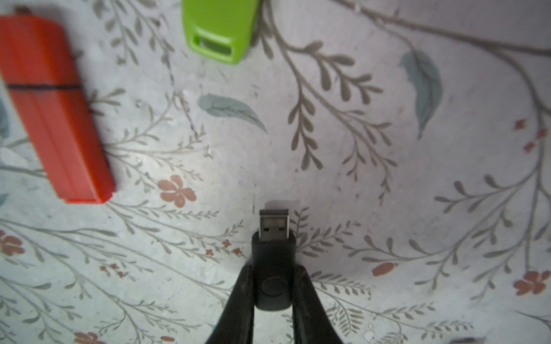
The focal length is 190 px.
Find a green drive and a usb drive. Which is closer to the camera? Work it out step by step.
Green drive: pixel (220, 29), depth ≈ 5.0 cm
Usb drive: pixel (273, 252), depth ≈ 8.5 cm
Comparison: 5.0 < 8.5
Closer to the camera: green drive
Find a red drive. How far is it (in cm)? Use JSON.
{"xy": [53, 109], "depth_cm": 5.8}
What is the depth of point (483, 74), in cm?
6.2
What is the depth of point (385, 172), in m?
0.075
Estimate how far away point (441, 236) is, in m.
0.088
